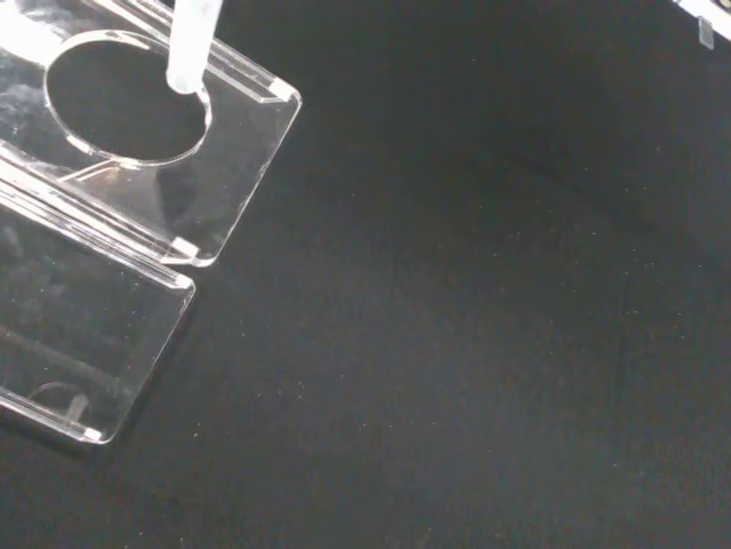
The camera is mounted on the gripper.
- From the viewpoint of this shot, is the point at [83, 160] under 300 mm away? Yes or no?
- yes
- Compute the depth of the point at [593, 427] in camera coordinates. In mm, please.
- Close to 454 mm.
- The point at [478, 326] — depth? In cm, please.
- Around 45.0 cm.
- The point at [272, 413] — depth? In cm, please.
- 36.6 cm.
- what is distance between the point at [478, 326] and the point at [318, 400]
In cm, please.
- I'd say 12.5 cm.
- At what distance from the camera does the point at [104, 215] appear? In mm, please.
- About 193 mm from the camera.
